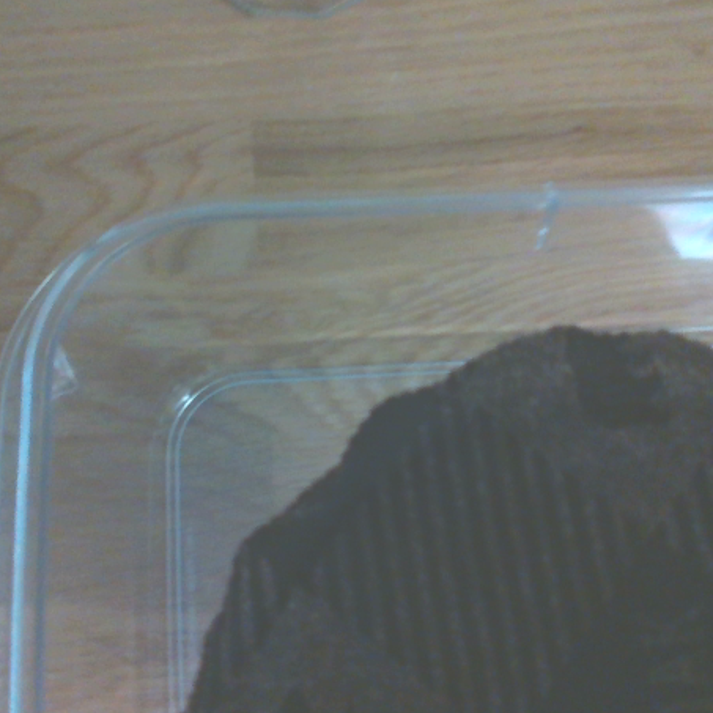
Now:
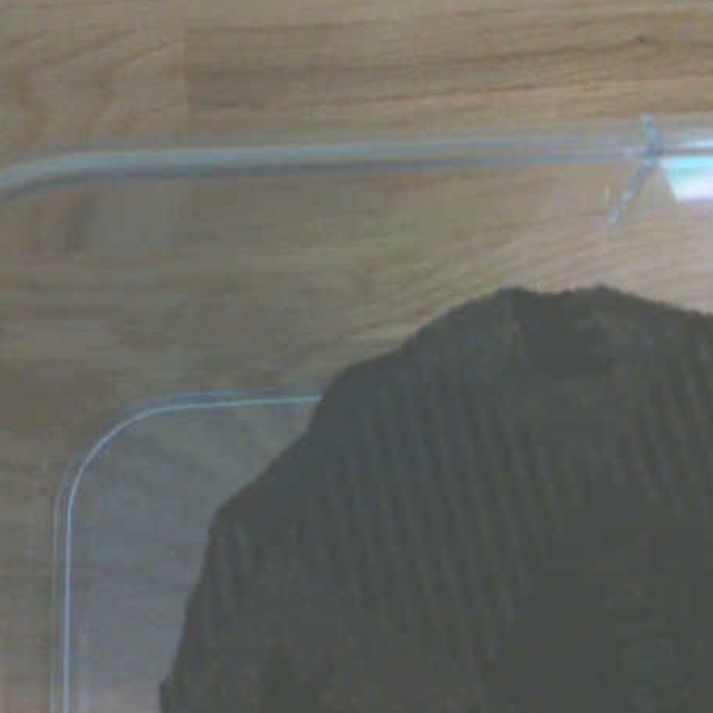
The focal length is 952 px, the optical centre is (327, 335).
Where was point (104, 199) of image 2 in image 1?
[197, 238]
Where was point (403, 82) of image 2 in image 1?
[408, 157]
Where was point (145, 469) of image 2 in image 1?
[228, 424]
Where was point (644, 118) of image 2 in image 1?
[580, 183]
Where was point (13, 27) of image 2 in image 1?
[131, 119]
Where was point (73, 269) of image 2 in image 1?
[176, 286]
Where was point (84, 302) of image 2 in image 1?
[184, 309]
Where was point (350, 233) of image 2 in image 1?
[371, 262]
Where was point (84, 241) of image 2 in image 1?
[183, 267]
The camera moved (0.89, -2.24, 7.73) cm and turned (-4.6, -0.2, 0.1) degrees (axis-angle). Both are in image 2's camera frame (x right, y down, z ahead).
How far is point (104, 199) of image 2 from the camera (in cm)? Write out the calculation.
Same point in image 1: (197, 238)
Lens distortion: small
With the camera's turn undone = (197, 238) rotated by (4.6, 0.2, -0.1) degrees = (199, 160)
Shift in x = 199 - 104 = 95 px
Pixels from centre = 199 - 327 = -128 px
Depth = (focal length · move right - pixels from centre · move ahead) / shift = (952 · 0.89 - (-128) · 7.73) / 95 = (847.28 - (-989.44)) / 95 = 1836.72 / 95 = 19.3 cm
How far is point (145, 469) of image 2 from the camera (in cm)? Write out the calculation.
Same point in image 1: (228, 424)
Lens distortion: small
With the camera's turn undone = (228, 424) rotated by (4.6, 0.2, -0.1) degrees = (232, 347)
Shift in y = 347 - 469 = -122 px
Pixels from centre = 347 - 335 = 12 px
Depth = (focal length · move down - pixels from centre · move ahead) / shift = (952 · (-2.24) - 12 · 7.73) / (-122) = (-2132.48 - 92.76) / (-122) = -2225.24 / (-122) = 18.2 cm
